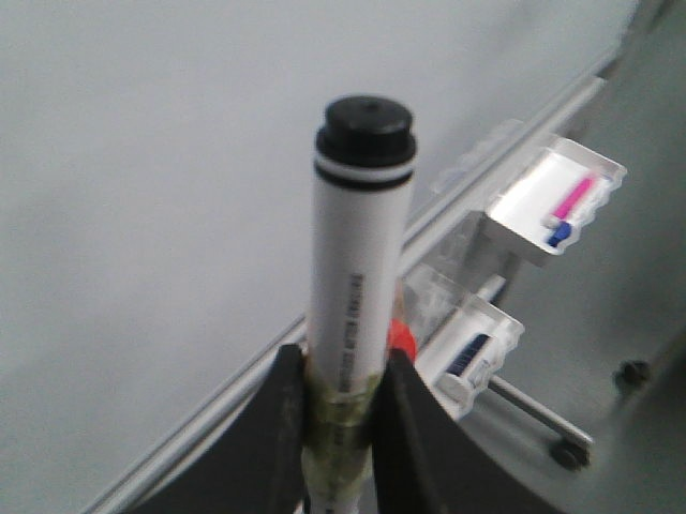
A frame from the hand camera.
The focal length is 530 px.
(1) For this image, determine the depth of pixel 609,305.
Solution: around 1.389 m
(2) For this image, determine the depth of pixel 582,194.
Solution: around 0.624 m
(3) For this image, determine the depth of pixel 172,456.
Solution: around 0.250 m
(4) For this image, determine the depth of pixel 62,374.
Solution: around 0.169 m
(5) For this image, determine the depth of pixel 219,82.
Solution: around 0.157 m
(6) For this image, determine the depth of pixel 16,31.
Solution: around 0.106 m
